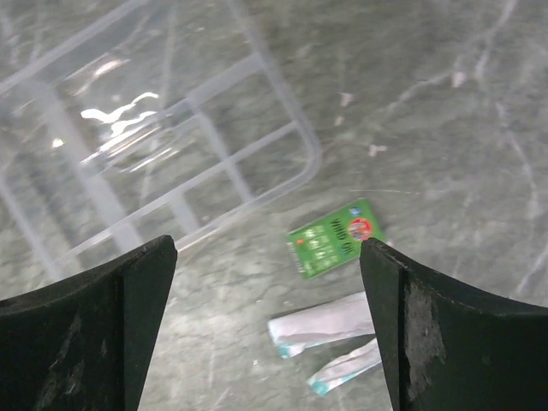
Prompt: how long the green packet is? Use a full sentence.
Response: The actual length of the green packet is close to 5.9 cm.

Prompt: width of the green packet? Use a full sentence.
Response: The real-world width of the green packet is close to 3.3 cm.

